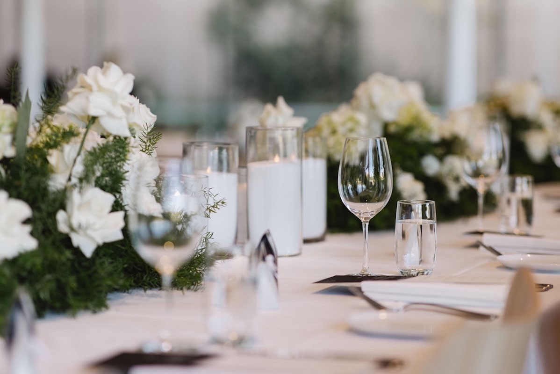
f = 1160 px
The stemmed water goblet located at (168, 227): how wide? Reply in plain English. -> Somewhere near 0.09 m.
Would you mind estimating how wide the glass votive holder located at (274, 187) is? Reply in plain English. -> It's about 0.09 m across.
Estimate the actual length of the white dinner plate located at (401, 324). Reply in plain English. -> It's 0.14 m long.
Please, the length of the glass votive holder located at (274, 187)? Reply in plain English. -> It's about 0.23 m long.
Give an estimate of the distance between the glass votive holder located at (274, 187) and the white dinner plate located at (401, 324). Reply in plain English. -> Close to 0.63 m.
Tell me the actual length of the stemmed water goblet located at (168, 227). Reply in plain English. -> It's about 0.24 m long.
